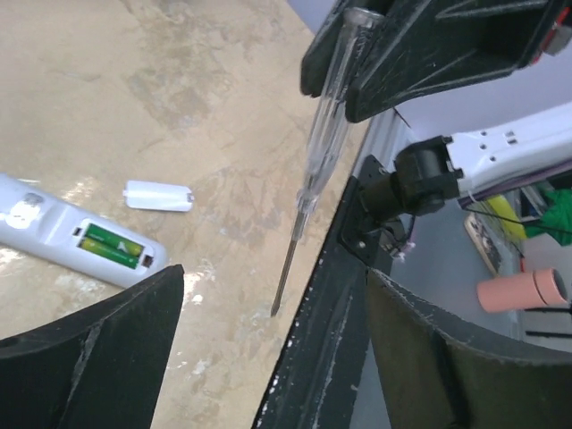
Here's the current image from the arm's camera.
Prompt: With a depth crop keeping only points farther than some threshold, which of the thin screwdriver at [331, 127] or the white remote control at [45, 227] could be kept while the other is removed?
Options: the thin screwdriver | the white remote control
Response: the white remote control

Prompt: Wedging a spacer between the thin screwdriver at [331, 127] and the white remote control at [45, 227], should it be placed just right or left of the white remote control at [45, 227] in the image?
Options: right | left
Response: right

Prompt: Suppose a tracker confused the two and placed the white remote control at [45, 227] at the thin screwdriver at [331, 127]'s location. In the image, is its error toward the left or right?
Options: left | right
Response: right

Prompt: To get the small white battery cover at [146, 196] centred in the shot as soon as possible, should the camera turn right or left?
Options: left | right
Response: left

